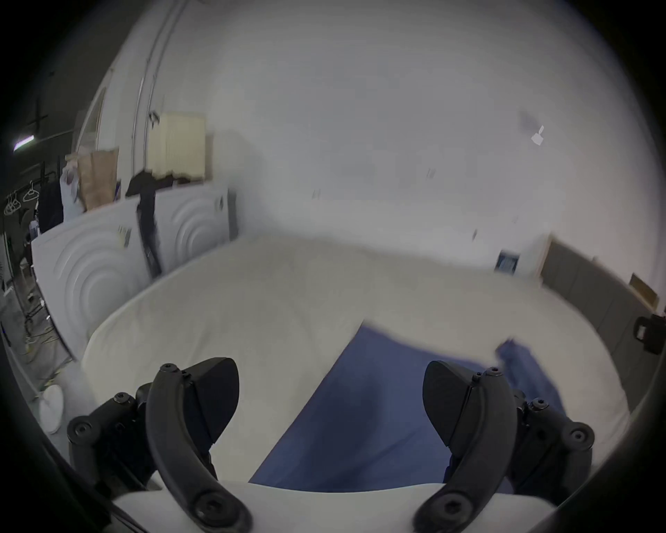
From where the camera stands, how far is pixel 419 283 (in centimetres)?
74.1

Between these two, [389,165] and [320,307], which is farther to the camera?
[389,165]

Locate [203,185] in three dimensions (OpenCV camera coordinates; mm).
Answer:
(-738, -469, 910)

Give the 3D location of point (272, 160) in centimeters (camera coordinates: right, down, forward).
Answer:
(-38.8, -68.6, 110.7)

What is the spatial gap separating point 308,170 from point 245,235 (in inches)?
21.41

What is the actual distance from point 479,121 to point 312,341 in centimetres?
134.6

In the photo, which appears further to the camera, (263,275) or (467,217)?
(467,217)

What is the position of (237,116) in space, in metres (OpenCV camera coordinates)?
(-0.678, -1.064, 1.019)

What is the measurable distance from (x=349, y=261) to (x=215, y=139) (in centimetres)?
137.3

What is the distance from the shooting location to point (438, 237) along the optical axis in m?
1.045

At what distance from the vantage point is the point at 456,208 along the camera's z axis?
0.953 meters

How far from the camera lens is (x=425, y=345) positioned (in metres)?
0.447

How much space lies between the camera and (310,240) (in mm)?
1104

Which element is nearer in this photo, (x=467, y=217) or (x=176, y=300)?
(x=176, y=300)

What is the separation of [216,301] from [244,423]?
1.273 feet

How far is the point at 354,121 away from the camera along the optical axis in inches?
35.56

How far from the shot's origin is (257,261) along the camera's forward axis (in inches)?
31.46

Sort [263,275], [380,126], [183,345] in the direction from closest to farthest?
[183,345]
[263,275]
[380,126]

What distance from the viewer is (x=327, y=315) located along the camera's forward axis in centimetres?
53.2

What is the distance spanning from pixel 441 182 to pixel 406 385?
3.340 feet

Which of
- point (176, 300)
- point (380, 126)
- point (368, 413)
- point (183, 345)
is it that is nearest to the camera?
point (368, 413)

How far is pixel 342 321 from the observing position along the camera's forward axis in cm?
51.7

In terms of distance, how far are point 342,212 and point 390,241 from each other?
13.01 inches
